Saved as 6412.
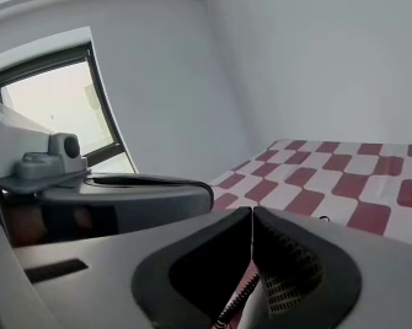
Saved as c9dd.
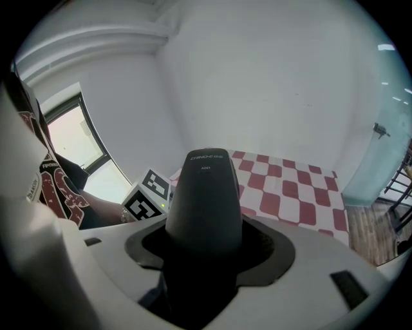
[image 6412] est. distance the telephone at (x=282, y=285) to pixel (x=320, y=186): 381 mm
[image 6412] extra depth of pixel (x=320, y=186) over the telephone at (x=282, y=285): 307 mm
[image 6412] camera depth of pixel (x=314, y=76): 903 mm
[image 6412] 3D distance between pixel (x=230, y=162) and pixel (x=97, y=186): 1611 mm
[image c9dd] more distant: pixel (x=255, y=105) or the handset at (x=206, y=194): Pixel (x=255, y=105)
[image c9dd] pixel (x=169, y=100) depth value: 1215 mm
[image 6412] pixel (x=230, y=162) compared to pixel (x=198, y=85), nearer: Pixel (x=198, y=85)
